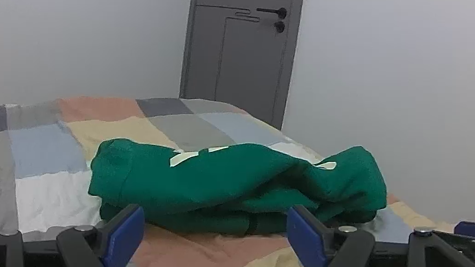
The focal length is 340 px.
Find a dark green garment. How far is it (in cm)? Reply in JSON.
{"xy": [241, 188], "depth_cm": 48.8}
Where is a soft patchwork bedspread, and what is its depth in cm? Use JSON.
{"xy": [8, 167], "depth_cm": 60.9}
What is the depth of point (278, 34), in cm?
156.2
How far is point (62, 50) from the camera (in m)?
1.83
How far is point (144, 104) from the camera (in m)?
1.06
